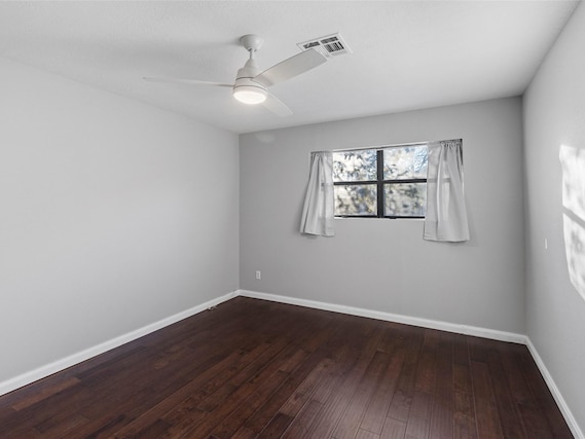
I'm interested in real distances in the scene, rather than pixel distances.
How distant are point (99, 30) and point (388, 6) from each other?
1.79 meters

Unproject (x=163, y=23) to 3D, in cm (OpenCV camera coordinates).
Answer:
(-79, -121, 187)

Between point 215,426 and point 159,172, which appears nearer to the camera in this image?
point 215,426

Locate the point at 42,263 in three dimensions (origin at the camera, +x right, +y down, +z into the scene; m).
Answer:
(-2.05, 0.36, 2.52)

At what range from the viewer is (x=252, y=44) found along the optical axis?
6.69 feet

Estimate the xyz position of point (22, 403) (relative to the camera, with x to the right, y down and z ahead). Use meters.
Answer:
(-1.92, 1.31, 2.19)

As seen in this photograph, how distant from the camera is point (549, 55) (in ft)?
7.17

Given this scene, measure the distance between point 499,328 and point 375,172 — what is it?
218 cm

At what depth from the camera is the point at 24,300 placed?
242cm

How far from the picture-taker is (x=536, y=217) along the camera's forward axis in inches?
104

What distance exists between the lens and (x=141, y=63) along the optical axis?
2391mm

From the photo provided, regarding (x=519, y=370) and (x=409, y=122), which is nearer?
(x=519, y=370)

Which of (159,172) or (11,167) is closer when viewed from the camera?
(11,167)

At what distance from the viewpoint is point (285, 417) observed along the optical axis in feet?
6.61

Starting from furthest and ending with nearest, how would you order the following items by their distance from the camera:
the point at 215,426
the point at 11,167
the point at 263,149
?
1. the point at 263,149
2. the point at 11,167
3. the point at 215,426

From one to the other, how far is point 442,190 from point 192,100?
289cm

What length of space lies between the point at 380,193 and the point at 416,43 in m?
1.94

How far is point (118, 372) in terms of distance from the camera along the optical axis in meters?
2.59

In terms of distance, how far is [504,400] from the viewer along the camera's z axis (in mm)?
2171

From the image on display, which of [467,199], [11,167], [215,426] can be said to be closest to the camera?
[215,426]

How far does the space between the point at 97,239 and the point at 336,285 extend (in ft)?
9.10

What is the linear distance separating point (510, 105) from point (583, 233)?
6.45ft

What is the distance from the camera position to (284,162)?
4.39 meters
